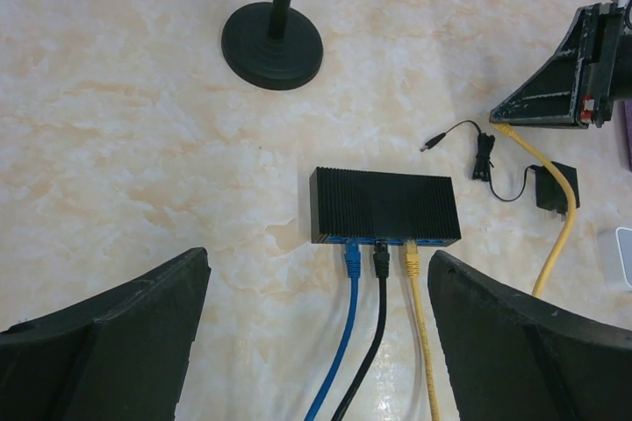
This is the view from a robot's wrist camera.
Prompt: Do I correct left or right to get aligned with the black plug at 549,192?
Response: right

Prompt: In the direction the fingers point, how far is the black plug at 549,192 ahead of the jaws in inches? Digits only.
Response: 8

